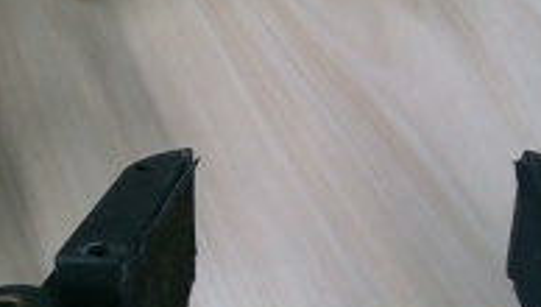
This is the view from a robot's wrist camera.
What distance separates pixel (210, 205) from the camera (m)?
about 0.223 metres
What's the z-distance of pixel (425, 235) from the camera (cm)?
about 19.4 centimetres
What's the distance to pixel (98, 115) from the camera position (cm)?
about 25.6 centimetres
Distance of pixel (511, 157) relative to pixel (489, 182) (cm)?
about 1.1 centimetres
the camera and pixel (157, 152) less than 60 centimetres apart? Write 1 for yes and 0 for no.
1
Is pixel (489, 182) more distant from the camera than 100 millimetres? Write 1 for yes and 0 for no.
1
